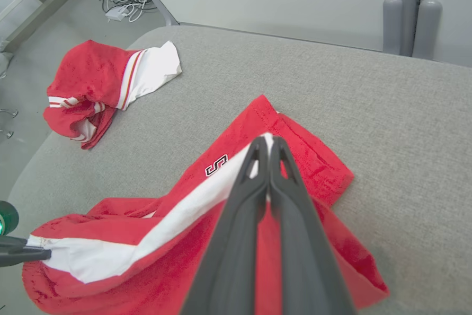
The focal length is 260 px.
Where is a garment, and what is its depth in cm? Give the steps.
Pixel: (107, 75)
Opposite edges: (77, 45), (128, 105)
Size in the image = √((128 − 77)² + (105 − 45)²) = 79 px
Real size ≈ 13.1 cm
Distance from the camera = focal length × real size / size in the image = 260 × 13.1 / 79 = 43.1 cm
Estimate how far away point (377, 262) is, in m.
0.190
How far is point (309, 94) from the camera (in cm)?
30.2
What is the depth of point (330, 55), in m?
0.339
